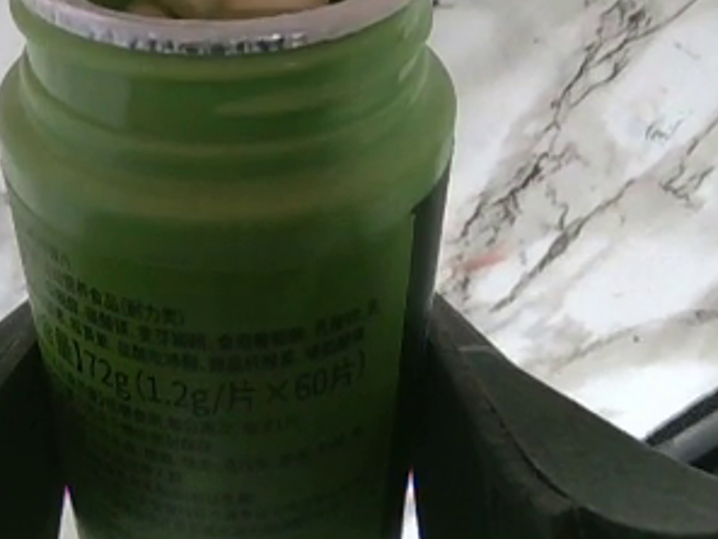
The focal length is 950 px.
- range the surface at (462,238) to the surface at (288,525): 119 mm
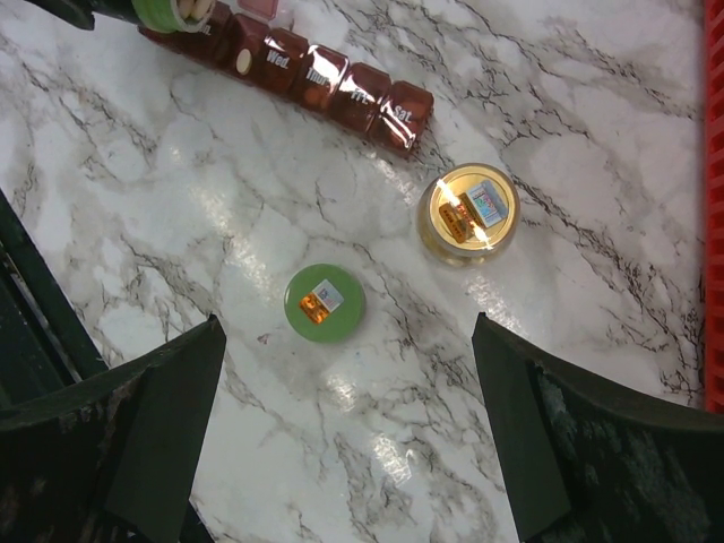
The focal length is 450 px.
- range the surface at (338,49) to the surface at (213,462): 292 mm
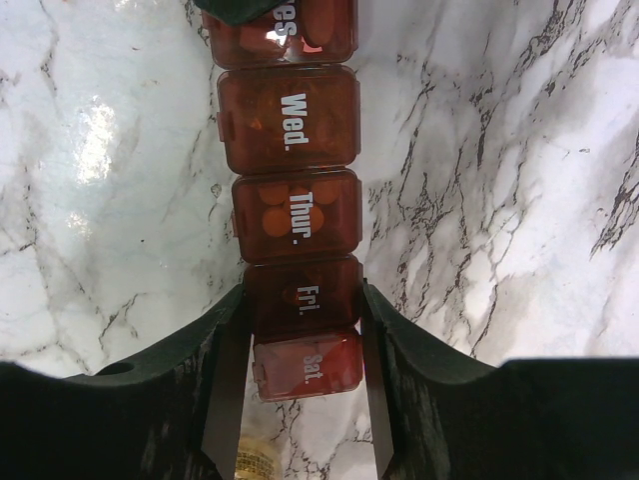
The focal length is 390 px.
- range the surface at (218,404) to the surface at (509,219): 131 mm
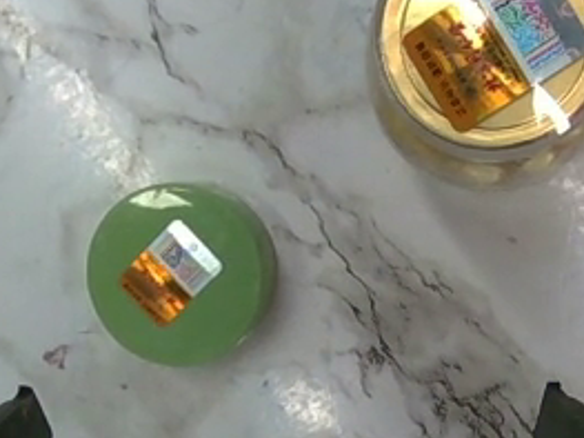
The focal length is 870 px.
- range the surface at (329,23) to the surface at (387,205): 51 mm
